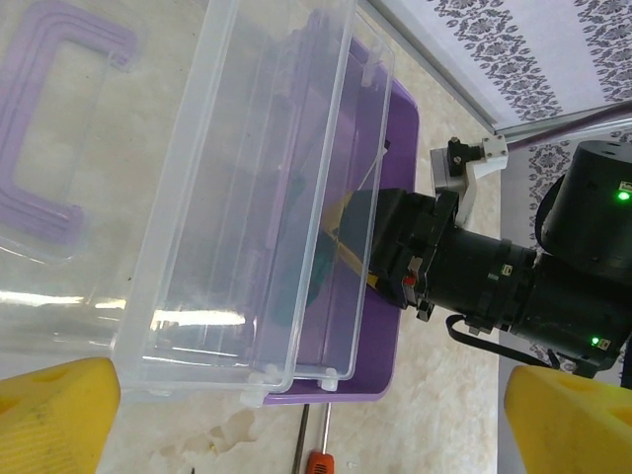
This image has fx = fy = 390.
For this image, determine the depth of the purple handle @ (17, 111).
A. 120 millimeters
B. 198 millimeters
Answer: B. 198 millimeters
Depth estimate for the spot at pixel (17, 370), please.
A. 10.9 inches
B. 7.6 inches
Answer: B. 7.6 inches
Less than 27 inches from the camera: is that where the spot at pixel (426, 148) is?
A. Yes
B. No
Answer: A. Yes
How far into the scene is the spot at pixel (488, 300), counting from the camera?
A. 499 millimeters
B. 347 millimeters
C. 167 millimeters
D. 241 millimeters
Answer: D. 241 millimeters
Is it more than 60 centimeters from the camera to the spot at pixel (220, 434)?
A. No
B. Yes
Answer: A. No
